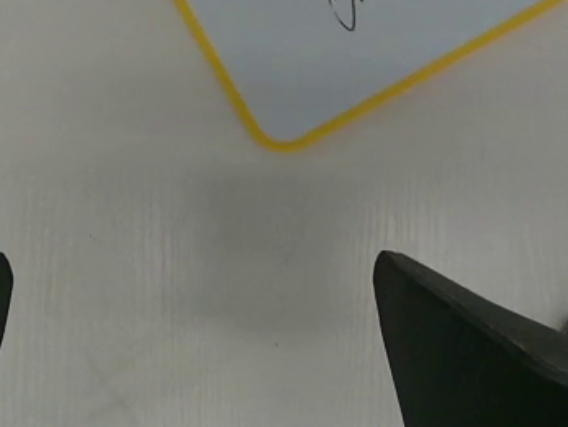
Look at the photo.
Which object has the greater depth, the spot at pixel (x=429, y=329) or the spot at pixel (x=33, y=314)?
the spot at pixel (x=33, y=314)
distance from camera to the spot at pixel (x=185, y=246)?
around 34 cm
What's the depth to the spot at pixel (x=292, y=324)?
around 33 cm
